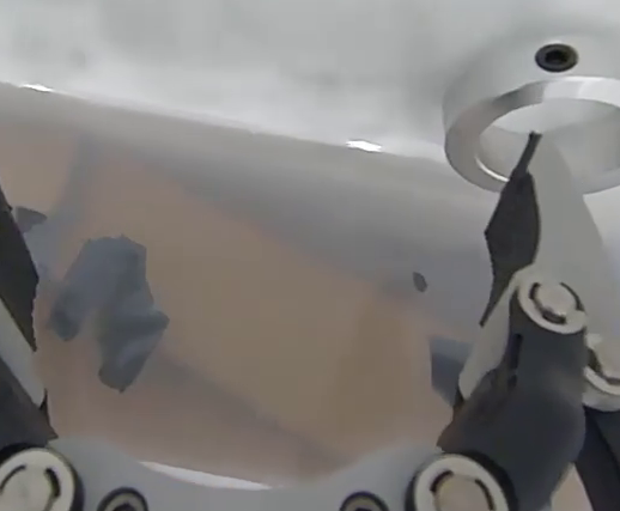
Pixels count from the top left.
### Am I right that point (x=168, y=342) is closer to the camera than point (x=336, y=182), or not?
yes

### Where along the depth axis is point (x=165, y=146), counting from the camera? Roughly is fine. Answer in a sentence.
I'd say 0.16 m.

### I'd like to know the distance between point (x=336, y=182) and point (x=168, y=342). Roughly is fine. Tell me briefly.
Looks like 0.07 m.

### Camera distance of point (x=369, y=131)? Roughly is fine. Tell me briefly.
Around 0.16 m.

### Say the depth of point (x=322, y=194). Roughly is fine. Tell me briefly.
Close to 0.17 m.

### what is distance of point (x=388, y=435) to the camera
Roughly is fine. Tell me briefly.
About 0.15 m.

